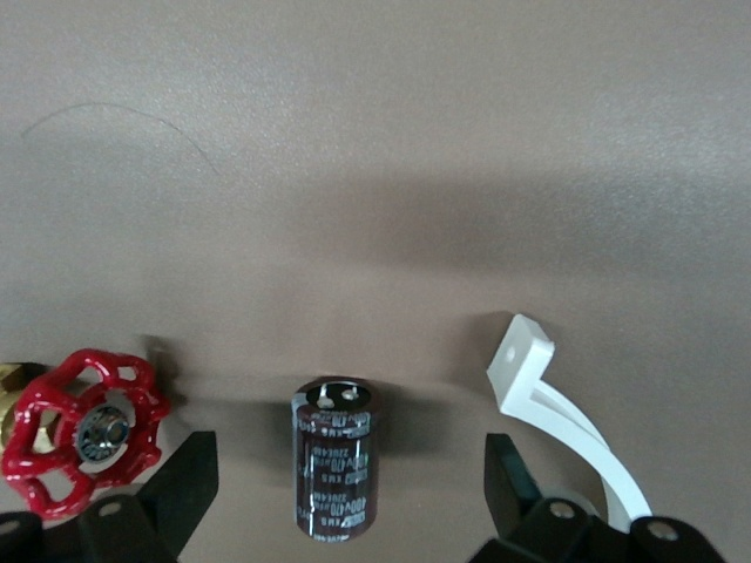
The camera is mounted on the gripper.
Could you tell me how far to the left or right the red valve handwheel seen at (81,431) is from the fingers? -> It's 7.8 centimeters left.
